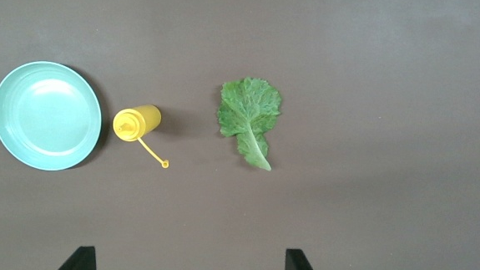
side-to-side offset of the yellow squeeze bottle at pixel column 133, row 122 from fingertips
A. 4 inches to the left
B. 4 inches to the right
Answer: A
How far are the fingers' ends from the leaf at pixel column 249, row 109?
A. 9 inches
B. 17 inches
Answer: B
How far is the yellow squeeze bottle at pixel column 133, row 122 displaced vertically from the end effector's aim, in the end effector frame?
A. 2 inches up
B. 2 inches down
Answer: A
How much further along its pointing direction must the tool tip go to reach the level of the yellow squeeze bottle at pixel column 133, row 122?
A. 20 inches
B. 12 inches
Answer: B
